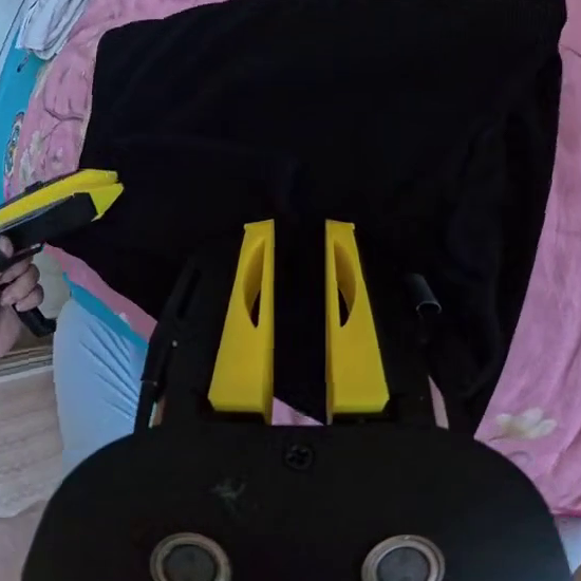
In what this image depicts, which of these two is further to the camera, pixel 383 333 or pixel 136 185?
pixel 136 185

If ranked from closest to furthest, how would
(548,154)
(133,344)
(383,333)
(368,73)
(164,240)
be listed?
(383,333)
(548,154)
(368,73)
(164,240)
(133,344)

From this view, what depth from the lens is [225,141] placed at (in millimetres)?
165

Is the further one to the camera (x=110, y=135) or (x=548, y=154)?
(x=110, y=135)

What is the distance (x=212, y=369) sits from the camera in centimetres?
7.2

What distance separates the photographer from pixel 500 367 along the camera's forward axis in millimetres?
129

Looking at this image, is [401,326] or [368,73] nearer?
[401,326]

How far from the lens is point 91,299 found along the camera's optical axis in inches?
13.37

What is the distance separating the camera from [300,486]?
0.156ft

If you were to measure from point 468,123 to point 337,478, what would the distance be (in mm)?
149

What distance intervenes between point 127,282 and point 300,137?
18.5 centimetres

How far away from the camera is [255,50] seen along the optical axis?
0.145m

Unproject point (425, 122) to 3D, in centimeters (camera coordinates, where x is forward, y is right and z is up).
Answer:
(12.0, 6.7, 8.0)

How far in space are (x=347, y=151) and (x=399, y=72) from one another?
5.2cm

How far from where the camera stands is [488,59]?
0.098 meters

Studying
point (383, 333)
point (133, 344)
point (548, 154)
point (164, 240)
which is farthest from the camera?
point (133, 344)

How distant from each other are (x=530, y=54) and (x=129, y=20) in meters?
0.379

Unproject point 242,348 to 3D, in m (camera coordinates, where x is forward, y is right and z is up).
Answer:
(0.076, -0.012, -0.015)

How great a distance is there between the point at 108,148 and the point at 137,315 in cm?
15.3

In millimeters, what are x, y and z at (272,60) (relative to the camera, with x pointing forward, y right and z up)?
(141, -12, 135)

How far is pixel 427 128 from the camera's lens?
0.394 feet

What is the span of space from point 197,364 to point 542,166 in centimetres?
16.3

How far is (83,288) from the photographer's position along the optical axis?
1.016ft
